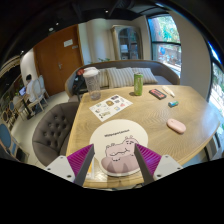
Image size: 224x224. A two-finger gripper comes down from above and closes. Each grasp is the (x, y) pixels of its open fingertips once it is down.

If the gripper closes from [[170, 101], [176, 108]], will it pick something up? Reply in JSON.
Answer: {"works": true}

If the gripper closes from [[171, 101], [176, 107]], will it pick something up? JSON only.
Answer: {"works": true}

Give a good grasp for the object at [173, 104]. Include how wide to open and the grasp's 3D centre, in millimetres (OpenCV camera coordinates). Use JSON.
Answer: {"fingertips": [[167, 101], [173, 108]], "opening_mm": 74, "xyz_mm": [354, -41, 447]}

